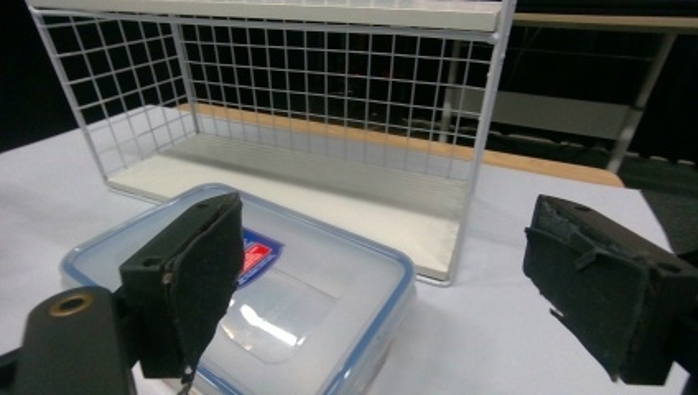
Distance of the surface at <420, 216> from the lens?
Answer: Roughly 354 mm
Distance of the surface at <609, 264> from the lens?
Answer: Roughly 68 mm
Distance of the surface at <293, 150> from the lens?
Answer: Roughly 487 mm
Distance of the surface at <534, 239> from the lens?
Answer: Roughly 90 mm
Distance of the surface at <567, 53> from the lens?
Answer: Roughly 1482 mm
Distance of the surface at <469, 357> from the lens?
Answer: Roughly 237 mm
